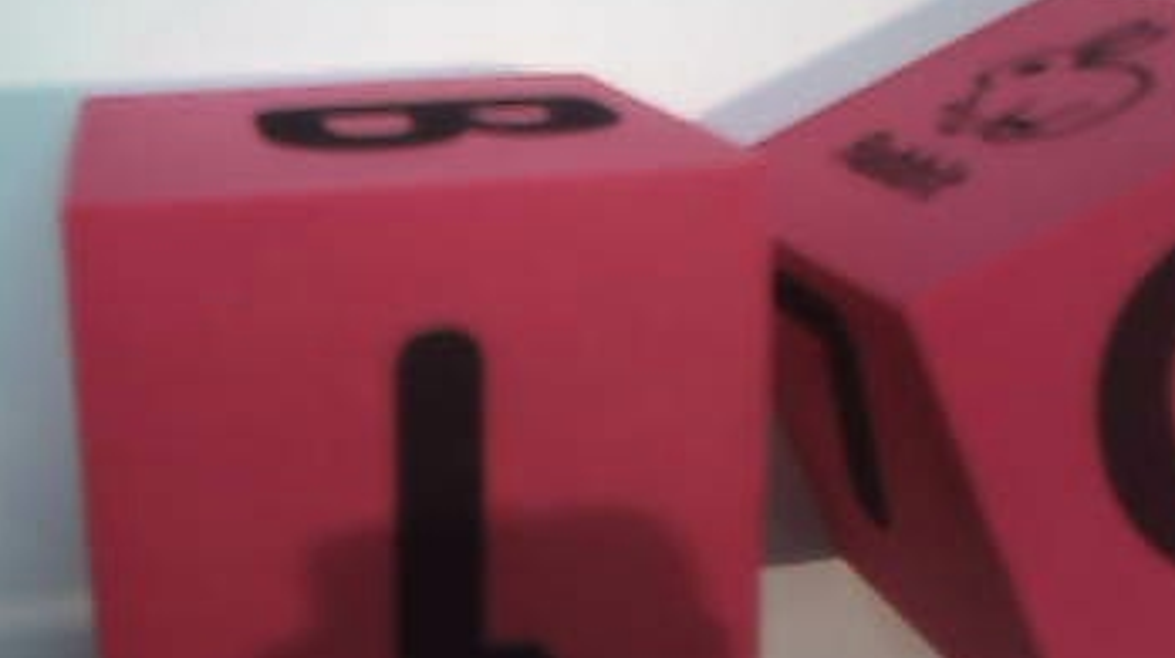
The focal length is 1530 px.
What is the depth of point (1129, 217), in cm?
12.0
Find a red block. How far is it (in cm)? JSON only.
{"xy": [420, 345], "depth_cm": 11.3}
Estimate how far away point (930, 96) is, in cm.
16.0
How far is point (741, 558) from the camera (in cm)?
12.2
